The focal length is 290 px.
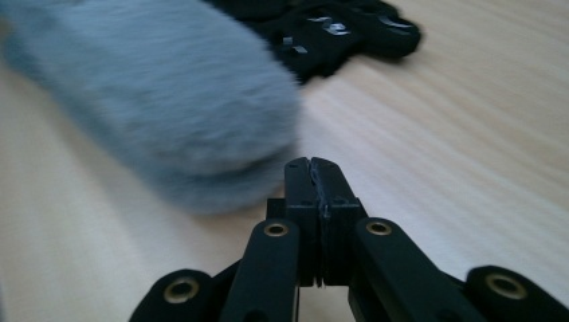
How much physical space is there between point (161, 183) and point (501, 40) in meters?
0.230

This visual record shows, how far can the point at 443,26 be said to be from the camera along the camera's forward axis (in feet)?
0.666

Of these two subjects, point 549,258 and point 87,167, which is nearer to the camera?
point 549,258

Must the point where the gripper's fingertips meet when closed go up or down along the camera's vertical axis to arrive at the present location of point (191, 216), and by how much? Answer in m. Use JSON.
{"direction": "down", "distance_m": 0.020}

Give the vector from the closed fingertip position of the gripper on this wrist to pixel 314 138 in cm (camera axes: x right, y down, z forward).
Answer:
(0.9, -2.1, 5.3)

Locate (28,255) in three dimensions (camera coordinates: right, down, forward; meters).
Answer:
(-0.126, 0.046, 0.143)

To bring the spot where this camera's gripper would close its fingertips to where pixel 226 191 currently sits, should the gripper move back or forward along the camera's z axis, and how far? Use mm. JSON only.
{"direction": "forward", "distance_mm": 29}

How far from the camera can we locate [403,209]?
5.48 inches

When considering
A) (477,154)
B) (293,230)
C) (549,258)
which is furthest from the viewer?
(477,154)

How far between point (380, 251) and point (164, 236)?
11.4 centimetres

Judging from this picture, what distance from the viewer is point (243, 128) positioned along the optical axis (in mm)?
123

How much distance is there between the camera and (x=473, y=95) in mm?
170

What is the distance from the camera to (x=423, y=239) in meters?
0.131

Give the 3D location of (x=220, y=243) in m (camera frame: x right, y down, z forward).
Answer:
(-0.030, 0.039, 0.139)

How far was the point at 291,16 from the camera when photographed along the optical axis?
0.659 feet

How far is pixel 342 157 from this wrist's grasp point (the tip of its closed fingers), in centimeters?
5.2

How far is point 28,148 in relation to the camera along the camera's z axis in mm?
181

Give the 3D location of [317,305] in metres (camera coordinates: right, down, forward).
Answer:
(0.014, 0.058, 0.118)

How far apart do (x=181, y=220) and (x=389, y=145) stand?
0.381 ft

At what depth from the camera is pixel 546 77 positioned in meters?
0.172

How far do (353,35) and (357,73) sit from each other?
0.024 metres

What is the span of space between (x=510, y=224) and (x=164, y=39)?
180 mm

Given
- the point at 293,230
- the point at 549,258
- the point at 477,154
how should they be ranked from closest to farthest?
the point at 293,230, the point at 549,258, the point at 477,154

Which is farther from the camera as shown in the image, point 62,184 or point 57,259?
point 62,184

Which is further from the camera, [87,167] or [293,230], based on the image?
[87,167]

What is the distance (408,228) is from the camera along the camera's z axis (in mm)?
135

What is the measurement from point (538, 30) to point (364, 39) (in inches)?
4.64
